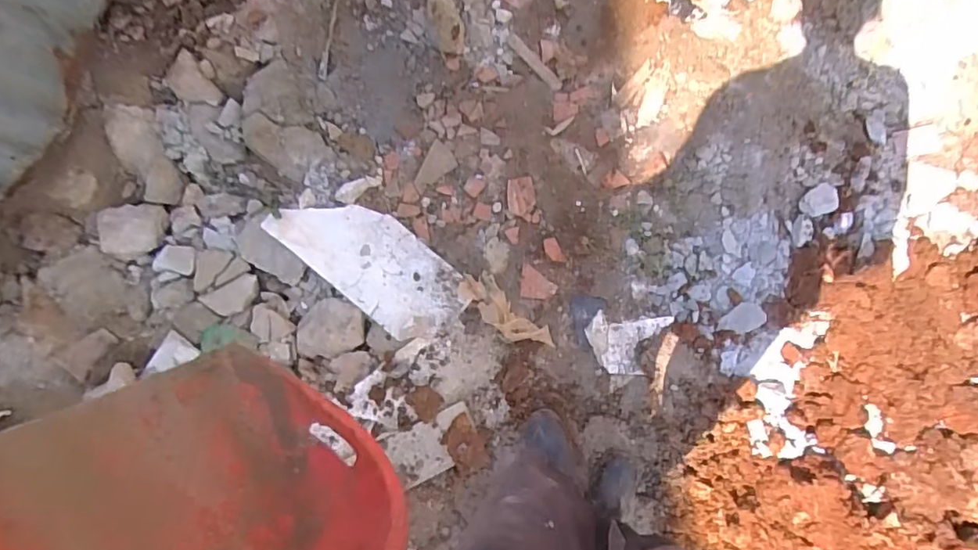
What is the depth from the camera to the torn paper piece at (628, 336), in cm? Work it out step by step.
Opposite edges: (588, 323), (672, 323)
Real size parallel to the image plane ~ 18.0 cm
Apparent size = 672 - 588 = 84 px
Focal length ~ 570 px
Depth = focal length * real size / apparent size = 570 * 18.0 / 84 = 122.1 cm
